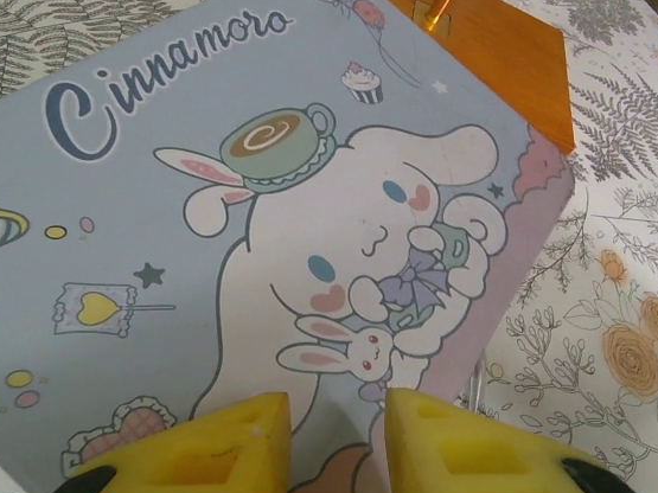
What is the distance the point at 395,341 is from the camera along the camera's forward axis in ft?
0.375

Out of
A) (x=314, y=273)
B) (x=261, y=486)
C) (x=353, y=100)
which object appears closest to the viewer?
(x=261, y=486)

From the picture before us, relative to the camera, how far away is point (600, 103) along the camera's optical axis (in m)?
0.348

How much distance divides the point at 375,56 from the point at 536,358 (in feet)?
0.528

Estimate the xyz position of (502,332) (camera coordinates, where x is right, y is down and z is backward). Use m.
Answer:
(0.083, 0.041, -0.222)

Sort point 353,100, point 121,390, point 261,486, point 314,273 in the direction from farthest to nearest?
point 353,100 > point 314,273 > point 121,390 > point 261,486

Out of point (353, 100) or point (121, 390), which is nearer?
point (121, 390)

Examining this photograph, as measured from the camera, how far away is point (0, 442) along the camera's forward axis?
0.087 meters

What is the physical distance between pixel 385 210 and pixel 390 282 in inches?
0.85

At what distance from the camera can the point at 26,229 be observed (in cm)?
10.2

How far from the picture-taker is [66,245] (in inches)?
4.05

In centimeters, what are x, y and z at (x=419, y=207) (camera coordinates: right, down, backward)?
(2.6, -1.1, -13.3)

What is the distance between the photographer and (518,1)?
0.375 meters

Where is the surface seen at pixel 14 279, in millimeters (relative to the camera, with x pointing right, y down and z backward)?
(-68, 7, -98)

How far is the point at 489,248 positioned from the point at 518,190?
0.083ft

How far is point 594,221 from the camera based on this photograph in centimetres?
28.3

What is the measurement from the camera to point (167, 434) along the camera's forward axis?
74 millimetres

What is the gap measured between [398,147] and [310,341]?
6.6cm

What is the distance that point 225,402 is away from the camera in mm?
98

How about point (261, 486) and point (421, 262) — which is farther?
point (421, 262)

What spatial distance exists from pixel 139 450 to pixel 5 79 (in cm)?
19.3

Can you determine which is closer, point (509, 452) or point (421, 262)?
point (509, 452)

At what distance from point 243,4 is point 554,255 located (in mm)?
208
